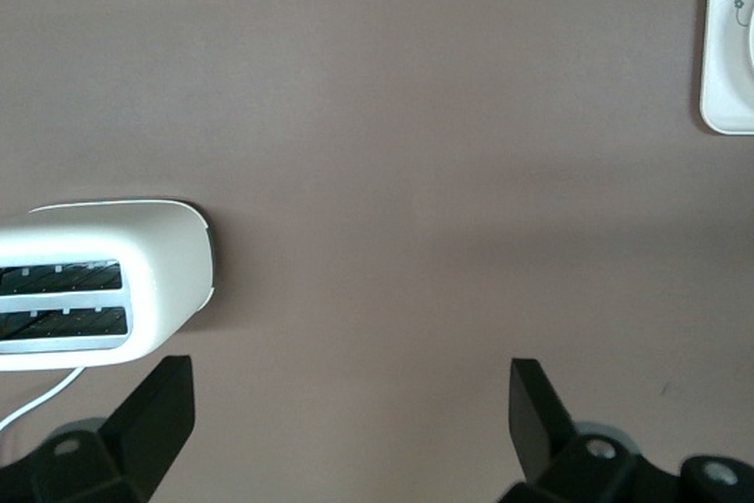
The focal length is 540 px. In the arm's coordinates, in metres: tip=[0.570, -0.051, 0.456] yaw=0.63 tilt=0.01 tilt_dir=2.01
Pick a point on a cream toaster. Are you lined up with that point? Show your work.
Cream toaster: at (75, 285)
Where the gripper would land: (375, 210)
Offset right in the picture: about -0.277 m
Offset up in the picture: about -0.048 m
Picture right, in the arm's axes = (cos(yaw), sin(yaw)) = (cos(0.63), sin(0.63)) = (0.808, 0.589)
Picture up, in the arm's axes = (-sin(yaw), cos(yaw)) = (-0.589, 0.808)
Move = offset right * picture right + offset up * picture up = -0.277 * (0.808, 0.589) + (-0.048) * (-0.589, 0.808) = (-0.196, -0.202) m
Goal = tip + move = (0.570, -0.051) + (-0.196, -0.202) = (0.374, -0.253) m
Length of the move = sqrt((-0.196)^2 + (-0.202)^2) = 0.281 m
Lined up (within 0.02 m)? 0.281 >= 0.02, so no
